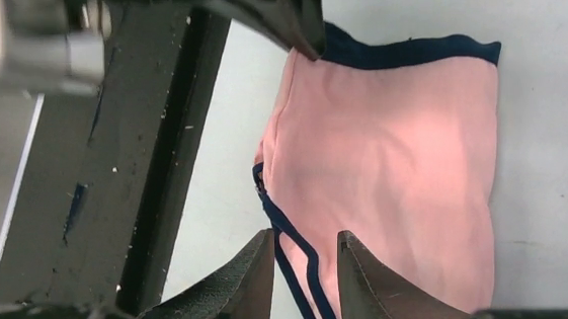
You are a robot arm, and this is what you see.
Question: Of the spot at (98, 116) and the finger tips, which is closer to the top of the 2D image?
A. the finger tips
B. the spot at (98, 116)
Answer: B

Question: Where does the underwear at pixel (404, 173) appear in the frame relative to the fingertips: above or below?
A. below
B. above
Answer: B

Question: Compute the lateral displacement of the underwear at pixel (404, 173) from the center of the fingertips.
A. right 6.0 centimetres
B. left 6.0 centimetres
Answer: A

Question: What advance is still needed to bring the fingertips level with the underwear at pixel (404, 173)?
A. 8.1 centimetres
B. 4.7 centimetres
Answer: A

